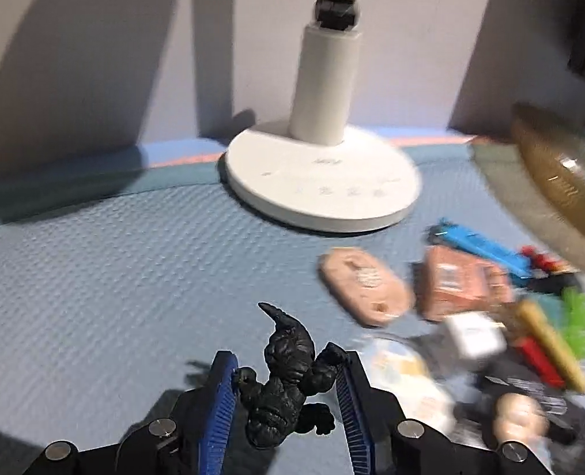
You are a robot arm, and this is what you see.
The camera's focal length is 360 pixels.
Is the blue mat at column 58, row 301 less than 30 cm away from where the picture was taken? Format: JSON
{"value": true}
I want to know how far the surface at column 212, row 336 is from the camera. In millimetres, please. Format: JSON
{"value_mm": 166}
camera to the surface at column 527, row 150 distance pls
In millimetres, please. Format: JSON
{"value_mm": 292}
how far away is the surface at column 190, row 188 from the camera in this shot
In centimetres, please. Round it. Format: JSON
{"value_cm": 25}
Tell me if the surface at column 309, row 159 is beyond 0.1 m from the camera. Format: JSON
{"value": true}
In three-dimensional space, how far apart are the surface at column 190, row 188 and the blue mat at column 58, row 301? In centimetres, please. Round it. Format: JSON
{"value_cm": 12}
